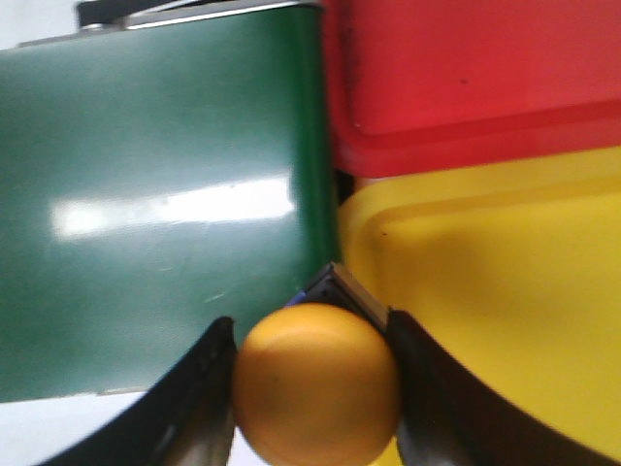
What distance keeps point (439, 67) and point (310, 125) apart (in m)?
0.104

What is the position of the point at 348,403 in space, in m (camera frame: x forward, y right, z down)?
(0.093, 0.008, 0.035)

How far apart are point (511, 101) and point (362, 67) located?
0.268 ft

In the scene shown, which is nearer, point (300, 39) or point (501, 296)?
point (300, 39)

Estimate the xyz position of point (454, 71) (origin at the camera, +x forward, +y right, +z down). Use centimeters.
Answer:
(26.0, 7.9, -8.1)

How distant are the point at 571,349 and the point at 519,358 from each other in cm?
2.7

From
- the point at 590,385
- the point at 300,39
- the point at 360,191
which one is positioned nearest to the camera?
the point at 300,39

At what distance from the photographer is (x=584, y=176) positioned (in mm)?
229

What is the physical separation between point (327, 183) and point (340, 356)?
113mm

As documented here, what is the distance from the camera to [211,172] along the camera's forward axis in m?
0.199

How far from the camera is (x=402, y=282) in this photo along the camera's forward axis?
0.267 m

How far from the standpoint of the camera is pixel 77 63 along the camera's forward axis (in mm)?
201

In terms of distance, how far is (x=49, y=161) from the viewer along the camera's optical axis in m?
0.204

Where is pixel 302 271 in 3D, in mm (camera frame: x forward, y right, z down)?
(199, -2, 21)

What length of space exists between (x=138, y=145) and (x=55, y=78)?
45mm

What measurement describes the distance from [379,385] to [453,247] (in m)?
0.182

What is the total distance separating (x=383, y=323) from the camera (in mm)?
112

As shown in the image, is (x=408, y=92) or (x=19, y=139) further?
(x=408, y=92)

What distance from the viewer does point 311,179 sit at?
0.647 feet

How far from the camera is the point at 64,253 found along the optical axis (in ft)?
0.675

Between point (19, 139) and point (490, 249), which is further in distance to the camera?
point (490, 249)

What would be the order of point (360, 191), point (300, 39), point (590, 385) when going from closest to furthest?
point (300, 39)
point (360, 191)
point (590, 385)

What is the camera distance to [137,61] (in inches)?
7.84
